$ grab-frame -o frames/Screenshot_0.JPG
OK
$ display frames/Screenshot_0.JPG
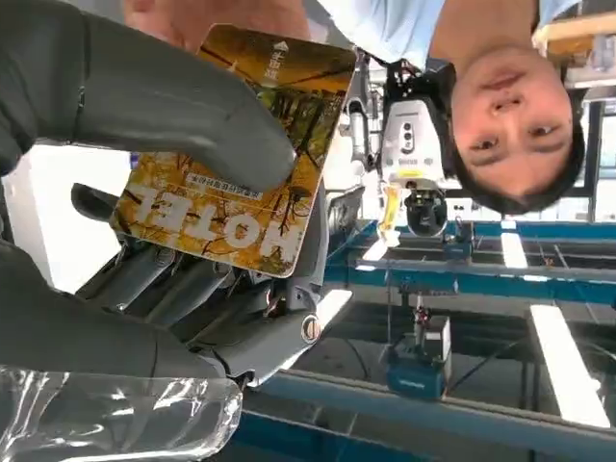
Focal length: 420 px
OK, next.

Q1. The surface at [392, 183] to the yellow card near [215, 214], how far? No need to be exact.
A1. Approx. 1.9 metres

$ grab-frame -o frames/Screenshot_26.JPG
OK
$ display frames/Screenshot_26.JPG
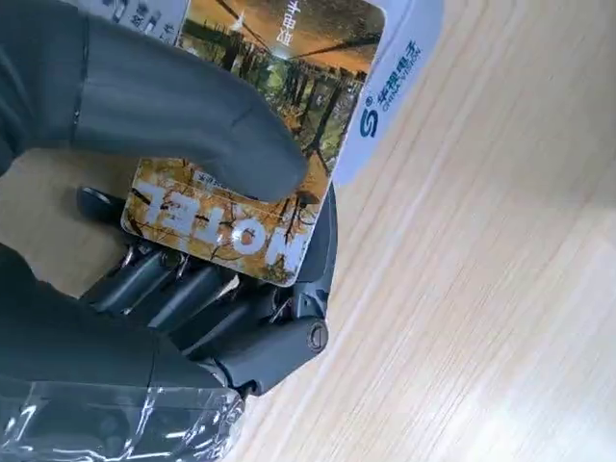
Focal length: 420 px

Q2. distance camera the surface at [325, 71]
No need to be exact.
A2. Approx. 0.1 metres

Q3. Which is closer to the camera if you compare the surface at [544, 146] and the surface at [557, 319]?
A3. The surface at [544, 146]

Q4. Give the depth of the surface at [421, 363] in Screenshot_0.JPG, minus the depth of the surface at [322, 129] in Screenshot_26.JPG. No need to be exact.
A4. 2.0 metres

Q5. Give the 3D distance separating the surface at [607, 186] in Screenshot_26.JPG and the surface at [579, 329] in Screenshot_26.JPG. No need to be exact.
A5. Approx. 0.1 metres

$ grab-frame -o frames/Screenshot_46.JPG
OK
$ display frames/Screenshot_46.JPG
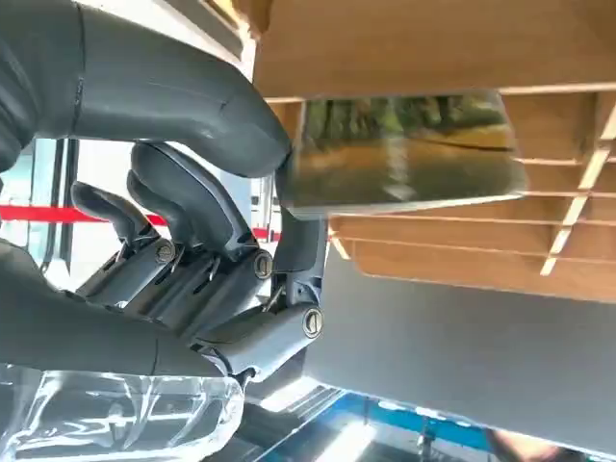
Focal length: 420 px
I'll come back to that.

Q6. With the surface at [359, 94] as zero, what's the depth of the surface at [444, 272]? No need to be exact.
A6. Approx. 0.1 metres

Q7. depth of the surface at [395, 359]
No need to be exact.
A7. Approx. 0.3 metres

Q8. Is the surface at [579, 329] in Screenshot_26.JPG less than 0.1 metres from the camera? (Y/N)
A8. N

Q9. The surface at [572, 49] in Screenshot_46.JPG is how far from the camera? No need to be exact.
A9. Approx. 0.1 metres

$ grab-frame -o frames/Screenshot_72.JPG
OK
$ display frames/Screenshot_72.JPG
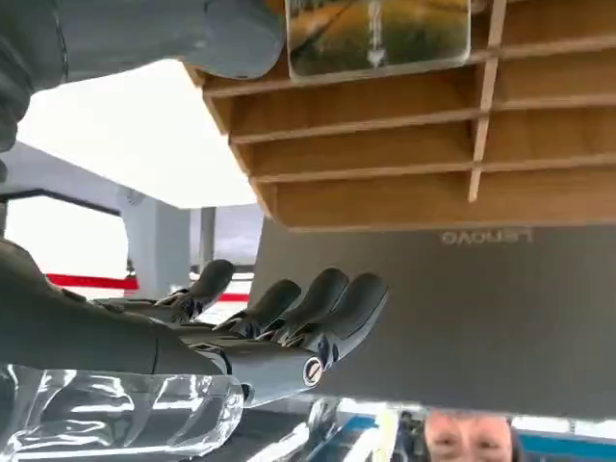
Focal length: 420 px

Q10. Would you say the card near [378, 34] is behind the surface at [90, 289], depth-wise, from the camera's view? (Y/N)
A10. N

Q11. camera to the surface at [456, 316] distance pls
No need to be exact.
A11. Approx. 0.3 metres

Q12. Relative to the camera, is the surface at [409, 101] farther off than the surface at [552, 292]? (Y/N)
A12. N

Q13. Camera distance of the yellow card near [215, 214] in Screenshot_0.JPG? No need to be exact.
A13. Approx. 0.1 metres

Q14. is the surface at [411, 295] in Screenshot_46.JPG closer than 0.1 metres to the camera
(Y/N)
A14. N

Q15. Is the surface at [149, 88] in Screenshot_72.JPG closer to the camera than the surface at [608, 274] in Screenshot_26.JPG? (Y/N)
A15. N

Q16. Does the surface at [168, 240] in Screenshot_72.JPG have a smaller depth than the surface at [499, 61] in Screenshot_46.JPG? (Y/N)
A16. N

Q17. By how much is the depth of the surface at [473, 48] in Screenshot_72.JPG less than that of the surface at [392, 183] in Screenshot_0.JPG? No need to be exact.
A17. 1.8 metres

